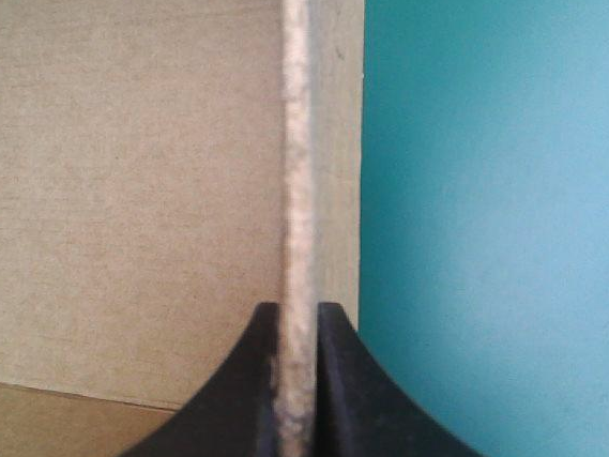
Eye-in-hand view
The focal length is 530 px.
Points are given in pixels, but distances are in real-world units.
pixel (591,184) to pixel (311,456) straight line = 21 cm
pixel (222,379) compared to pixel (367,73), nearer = Pixel (222,379)
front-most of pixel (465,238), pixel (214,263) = Pixel (214,263)
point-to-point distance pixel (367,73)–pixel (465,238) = 11 cm
